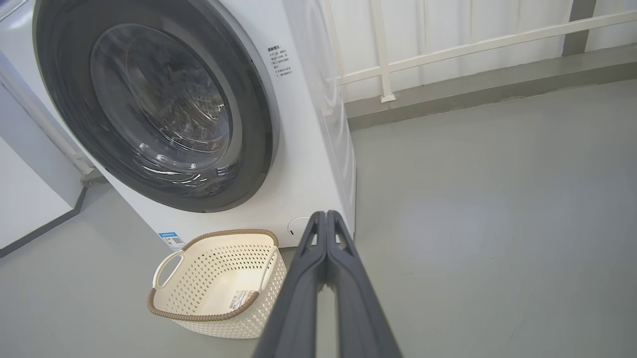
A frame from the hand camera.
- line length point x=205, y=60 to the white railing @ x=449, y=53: 1.077 metres.
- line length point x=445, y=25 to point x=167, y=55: 1.076 metres.
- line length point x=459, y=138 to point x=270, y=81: 0.783 metres.
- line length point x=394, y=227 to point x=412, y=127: 0.615 metres.
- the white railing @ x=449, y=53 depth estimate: 1.057 metres.
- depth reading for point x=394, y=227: 0.645 metres.
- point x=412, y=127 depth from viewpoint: 1.093 metres.
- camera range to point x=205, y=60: 0.378 metres.
